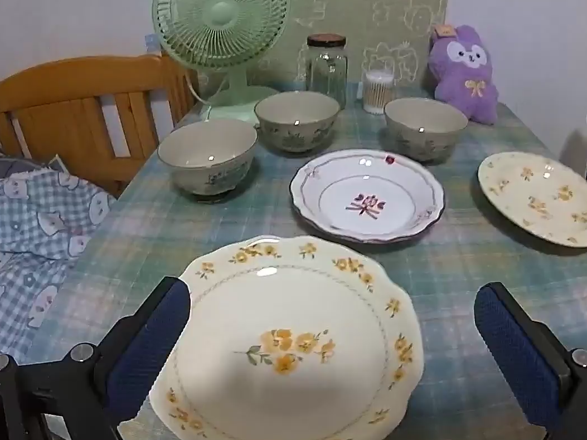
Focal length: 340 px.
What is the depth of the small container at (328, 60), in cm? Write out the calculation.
Actual span ≈ 7.5 cm
Edges: (306, 70), (347, 71)
Span in the image = sqrt((347 - 306)^2 + (71 - 70)^2) = 41 px
Depth = focal length * actual span / span in the image = 340 * 7.5 / 41 = 62.2 cm
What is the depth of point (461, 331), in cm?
27.1
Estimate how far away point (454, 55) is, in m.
0.620
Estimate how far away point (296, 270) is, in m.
0.309
